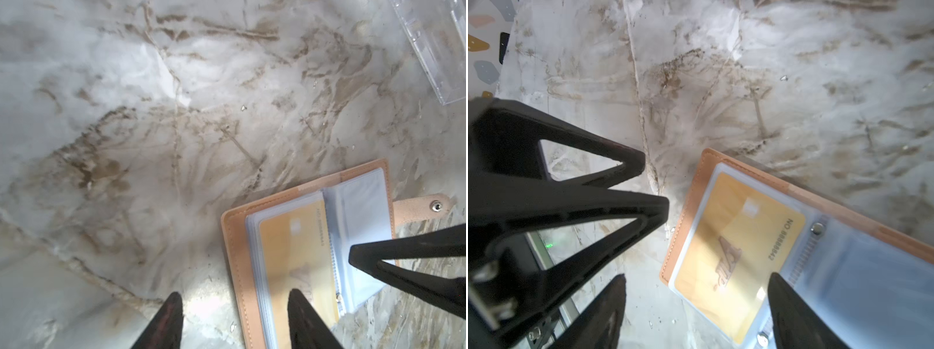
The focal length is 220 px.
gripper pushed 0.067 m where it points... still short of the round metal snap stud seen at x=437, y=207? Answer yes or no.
Yes.
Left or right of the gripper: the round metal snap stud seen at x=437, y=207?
Right.
